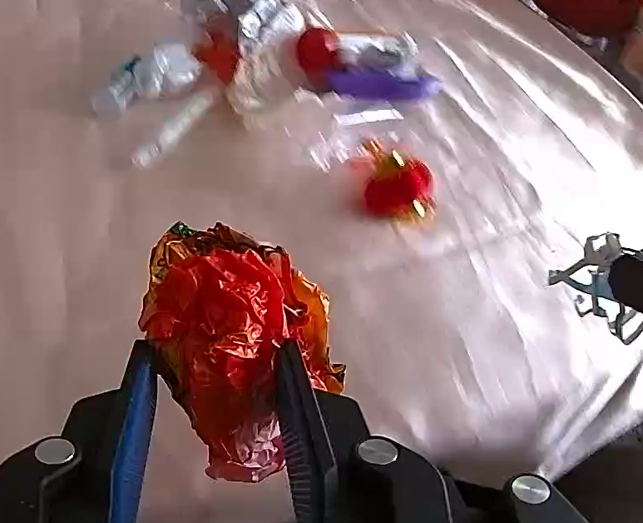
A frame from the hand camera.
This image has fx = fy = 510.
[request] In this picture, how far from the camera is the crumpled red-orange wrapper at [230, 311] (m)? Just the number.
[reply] 0.113
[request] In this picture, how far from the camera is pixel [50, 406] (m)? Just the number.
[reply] 0.168
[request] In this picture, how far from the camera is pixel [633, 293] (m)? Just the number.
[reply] 0.169
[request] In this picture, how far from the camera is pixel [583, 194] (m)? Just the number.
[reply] 0.319
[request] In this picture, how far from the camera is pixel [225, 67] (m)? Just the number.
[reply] 0.294
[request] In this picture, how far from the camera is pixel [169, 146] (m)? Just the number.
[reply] 0.266
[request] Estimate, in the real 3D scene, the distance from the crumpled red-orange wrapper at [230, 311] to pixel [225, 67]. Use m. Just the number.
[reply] 0.226
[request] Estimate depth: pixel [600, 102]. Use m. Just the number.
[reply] 0.403
